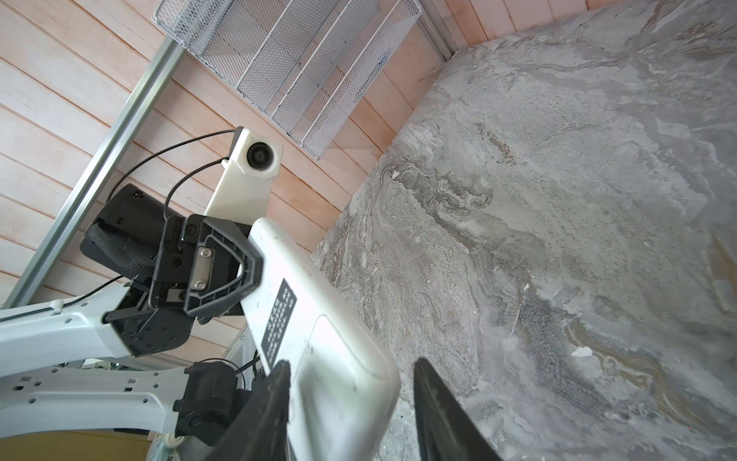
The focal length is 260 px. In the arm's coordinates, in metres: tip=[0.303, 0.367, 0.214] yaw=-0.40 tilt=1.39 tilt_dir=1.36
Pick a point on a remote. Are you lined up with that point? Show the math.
Remote: at (319, 319)
Where the gripper would land if lowered vertically: (347, 373)
Offset right in the image ≈ 0.001 m
Offset up in the image ≈ 0.013 m
Image right, in the arm's axes = (cos(yaw), sin(yaw)) = (cos(-0.40), sin(-0.40)) = (0.921, -0.389)
Image up, in the arm's axes = (-sin(yaw), cos(yaw)) = (0.389, 0.921)
Move = offset right × image right + offset up × image up = 0.001 × (0.921, -0.389) + 0.013 × (0.389, 0.921) = (0.006, 0.012) m
Target = tip + move = (0.303, 0.367) + (0.006, 0.012) = (0.309, 0.379) m
Length of the move = √(0.006² + 0.012²) = 0.013 m
Lined up (within 0.02 m)? 0.013 < 0.02, so yes
